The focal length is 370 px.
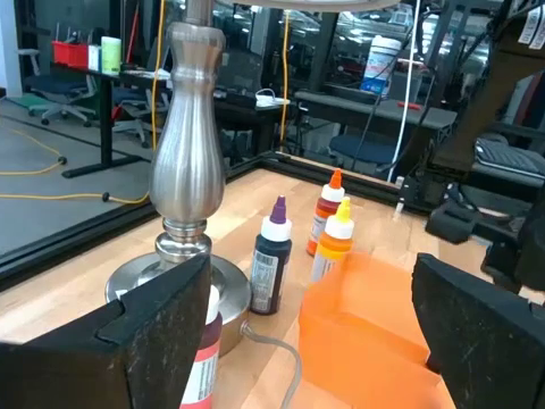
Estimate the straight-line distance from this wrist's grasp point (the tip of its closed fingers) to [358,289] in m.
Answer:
0.286

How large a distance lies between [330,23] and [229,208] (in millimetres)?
792

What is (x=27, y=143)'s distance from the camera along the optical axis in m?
2.879

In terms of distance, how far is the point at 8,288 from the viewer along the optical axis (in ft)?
1.142

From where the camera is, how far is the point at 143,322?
0.067 meters

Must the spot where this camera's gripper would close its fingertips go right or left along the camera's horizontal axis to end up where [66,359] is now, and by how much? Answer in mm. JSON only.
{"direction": "left", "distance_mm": 39}

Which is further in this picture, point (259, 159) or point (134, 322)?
point (259, 159)

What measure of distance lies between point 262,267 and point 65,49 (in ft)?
8.306

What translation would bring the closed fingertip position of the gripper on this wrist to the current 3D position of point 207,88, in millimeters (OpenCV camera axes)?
(-60, -105, 162)

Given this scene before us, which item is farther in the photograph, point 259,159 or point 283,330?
point 259,159

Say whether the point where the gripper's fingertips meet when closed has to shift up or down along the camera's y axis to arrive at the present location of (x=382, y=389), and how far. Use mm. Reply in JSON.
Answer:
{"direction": "down", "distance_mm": 113}

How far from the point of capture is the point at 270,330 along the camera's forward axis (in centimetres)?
34.9

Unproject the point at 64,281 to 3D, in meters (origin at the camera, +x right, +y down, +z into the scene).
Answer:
(-0.207, 0.076, 0.366)

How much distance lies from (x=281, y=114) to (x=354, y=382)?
2.057 meters

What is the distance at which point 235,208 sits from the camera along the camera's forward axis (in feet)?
1.973

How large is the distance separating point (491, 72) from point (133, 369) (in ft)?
1.944

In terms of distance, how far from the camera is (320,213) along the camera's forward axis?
48.4cm

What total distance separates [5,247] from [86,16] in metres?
2.562

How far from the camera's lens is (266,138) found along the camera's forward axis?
223.3cm

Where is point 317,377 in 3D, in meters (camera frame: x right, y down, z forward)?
(0.036, 0.137, 0.288)

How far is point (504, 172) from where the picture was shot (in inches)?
37.44

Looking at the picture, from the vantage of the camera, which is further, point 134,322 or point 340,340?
point 340,340

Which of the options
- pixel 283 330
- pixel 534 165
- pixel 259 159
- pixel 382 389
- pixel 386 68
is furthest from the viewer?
pixel 386 68

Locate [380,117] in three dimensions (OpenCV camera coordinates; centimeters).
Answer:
(31.8, -25.4, 107.2)

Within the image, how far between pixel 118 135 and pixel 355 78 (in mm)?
2742

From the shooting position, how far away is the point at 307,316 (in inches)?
10.94

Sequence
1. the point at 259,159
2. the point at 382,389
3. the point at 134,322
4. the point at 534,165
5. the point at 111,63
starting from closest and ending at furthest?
1. the point at 134,322
2. the point at 382,389
3. the point at 259,159
4. the point at 534,165
5. the point at 111,63
